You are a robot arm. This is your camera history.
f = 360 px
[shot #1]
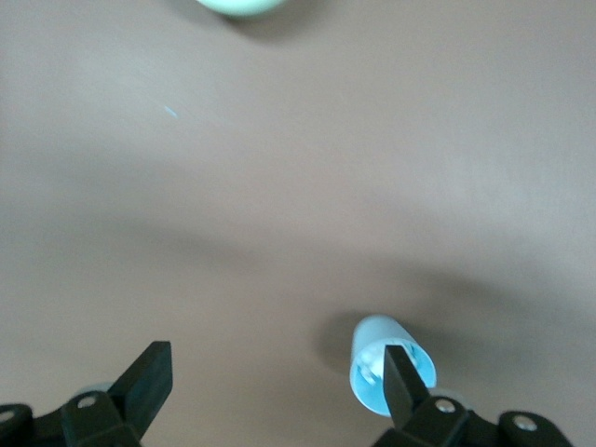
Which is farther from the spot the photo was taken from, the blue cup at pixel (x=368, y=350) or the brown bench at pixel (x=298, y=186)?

The brown bench

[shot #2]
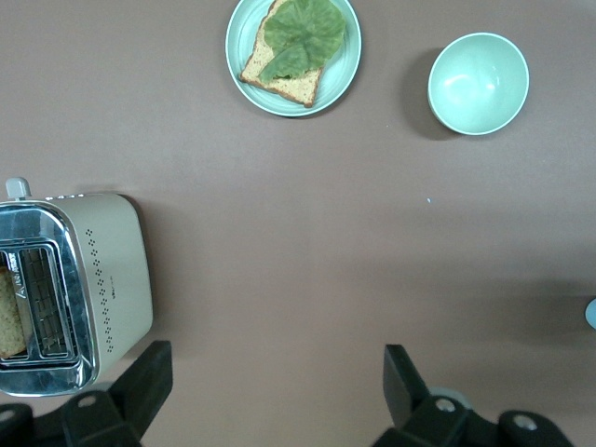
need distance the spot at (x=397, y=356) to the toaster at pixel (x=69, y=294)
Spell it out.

Seventeen inches

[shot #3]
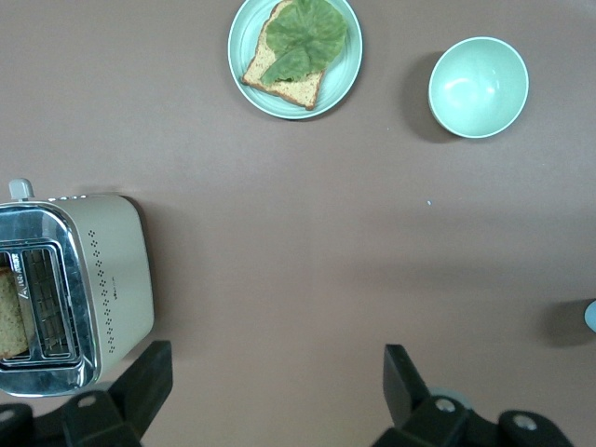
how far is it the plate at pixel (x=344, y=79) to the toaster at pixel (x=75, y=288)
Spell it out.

Eighteen inches

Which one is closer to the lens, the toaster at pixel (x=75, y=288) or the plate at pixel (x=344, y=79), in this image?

The toaster

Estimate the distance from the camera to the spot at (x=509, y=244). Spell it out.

Twenty-three inches

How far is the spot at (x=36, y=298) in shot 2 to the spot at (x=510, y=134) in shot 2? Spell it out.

Twenty-eight inches

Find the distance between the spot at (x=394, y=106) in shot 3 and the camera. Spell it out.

Twenty-two inches

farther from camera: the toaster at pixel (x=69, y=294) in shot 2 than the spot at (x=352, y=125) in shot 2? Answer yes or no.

No

